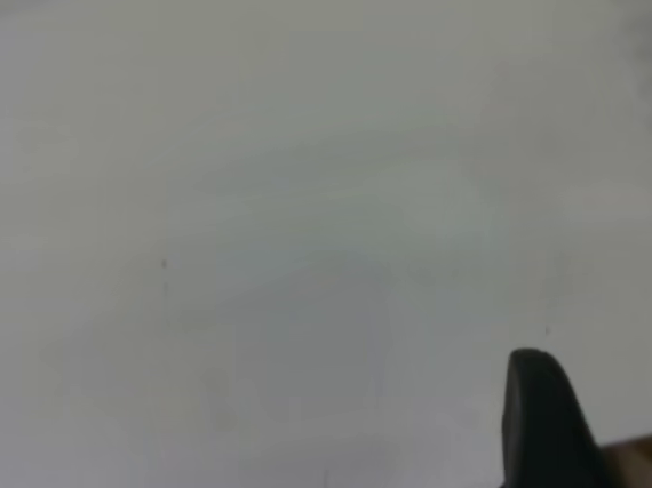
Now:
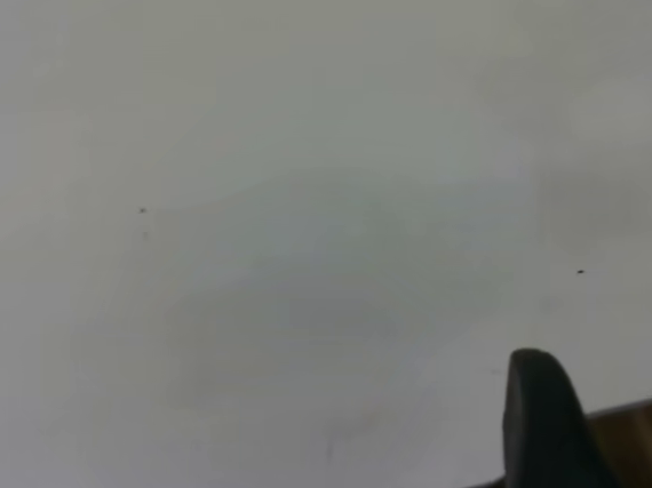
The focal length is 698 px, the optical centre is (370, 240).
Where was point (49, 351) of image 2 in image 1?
[74, 403]
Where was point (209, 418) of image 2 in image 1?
[217, 465]
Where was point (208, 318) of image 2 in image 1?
[215, 373]
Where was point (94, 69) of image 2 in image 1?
[109, 136]
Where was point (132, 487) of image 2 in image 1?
out of view
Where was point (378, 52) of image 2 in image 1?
[366, 124]
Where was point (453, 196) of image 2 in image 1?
[432, 261]
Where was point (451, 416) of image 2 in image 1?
[427, 464]
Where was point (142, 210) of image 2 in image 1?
[155, 272]
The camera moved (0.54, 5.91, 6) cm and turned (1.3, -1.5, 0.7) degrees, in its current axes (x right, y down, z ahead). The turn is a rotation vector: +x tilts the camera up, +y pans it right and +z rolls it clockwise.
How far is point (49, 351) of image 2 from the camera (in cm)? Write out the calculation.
In image 1: (74, 403)
Lens distortion: small
With the camera's turn undone = (74, 403) rotated by (-1.3, 1.5, -0.7) degrees = (96, 421)
Disparity in y = 421 - 351 = 70 px
Pixels from centre = 421 - 240 = 181 px
Depth = (focal length * move down - pixels from centre * move ahead) / disparity = (698 * 5.91 - 181 * 6) / 70 = (4125.18 - 1086) / 70 = 3039.18 / 70 = 43.4 cm
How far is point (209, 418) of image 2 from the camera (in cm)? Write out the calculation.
In image 1: (217, 465)
Lens distortion: small
With the camera's turn undone = (217, 465) rotated by (-1.3, 1.5, -0.7) degrees = (238, 483)
Disparity in y = 483 - 418 = 65 px
Pixels from centre = 483 - 240 = 243 px
Depth = (focal length * move down - pixels from centre * move ahead) / disparity = (698 * 5.91 - 243 * 6) / 65 = (4125.18 - 1458) / 65 = 2667.18 / 65 = 41.0 cm
